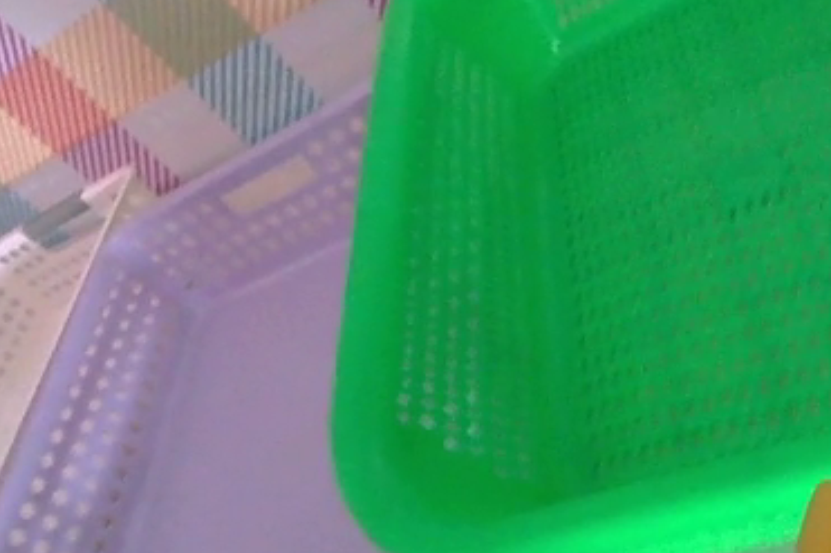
Looking at the picture, is the green basket at (715, 229) to the right or to the left of the fingertips?
=> Right
Does a forward move of 100 mm leave the gripper's fingertips short of the green basket at (715, 229)?
=> Yes
